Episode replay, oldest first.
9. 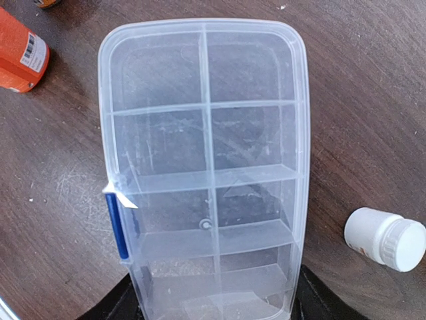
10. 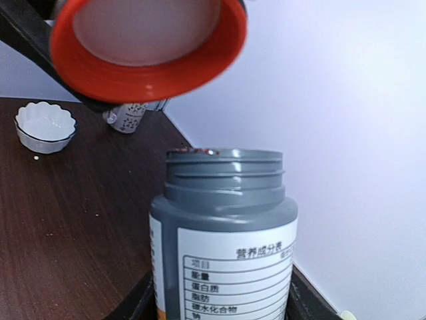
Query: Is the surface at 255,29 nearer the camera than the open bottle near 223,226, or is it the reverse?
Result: open bottle near 223,226
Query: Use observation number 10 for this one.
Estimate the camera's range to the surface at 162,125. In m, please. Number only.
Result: 0.739
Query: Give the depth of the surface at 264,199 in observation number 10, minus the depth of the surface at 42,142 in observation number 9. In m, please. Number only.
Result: -0.092
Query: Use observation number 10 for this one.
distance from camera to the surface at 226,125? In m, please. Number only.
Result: 0.722
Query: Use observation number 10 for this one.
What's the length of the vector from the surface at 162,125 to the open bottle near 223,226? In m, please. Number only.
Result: 0.723
